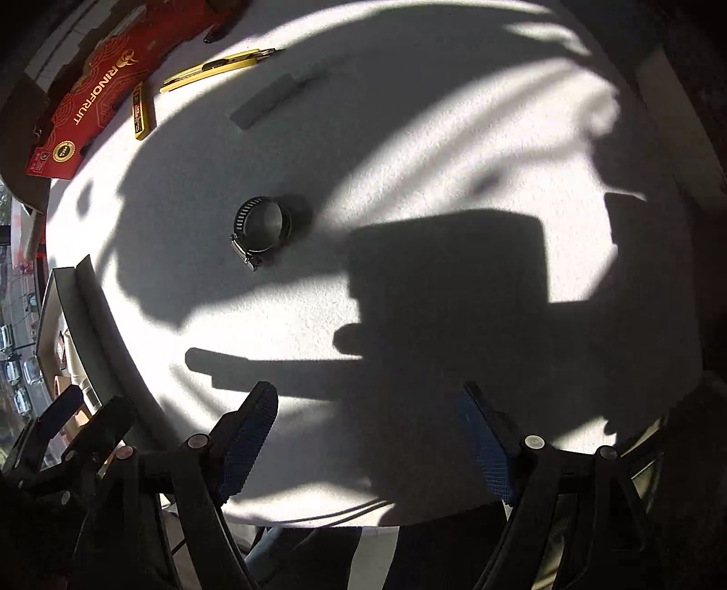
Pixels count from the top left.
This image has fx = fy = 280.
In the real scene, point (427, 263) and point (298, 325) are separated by 8 cm, point to point.
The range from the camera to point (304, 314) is 17 cm.
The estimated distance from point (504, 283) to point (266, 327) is 15 cm.
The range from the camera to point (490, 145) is 14 cm.
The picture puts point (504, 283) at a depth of 15 cm.
